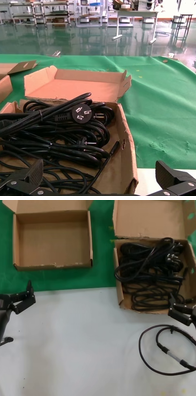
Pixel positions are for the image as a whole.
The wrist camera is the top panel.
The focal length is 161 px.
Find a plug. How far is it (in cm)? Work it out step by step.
Position in the image: (81, 111)
Edge pixels: (81, 103), (81, 123)
Apparent size = 123 - 103 = 20 px
Physical size ~ 3.6 cm
Depth = focal length * physical size / apparent size = 161 * 3.6 / 20 = 29.0 cm
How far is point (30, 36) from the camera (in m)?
3.65
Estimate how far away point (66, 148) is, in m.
0.28
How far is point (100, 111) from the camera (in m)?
0.35
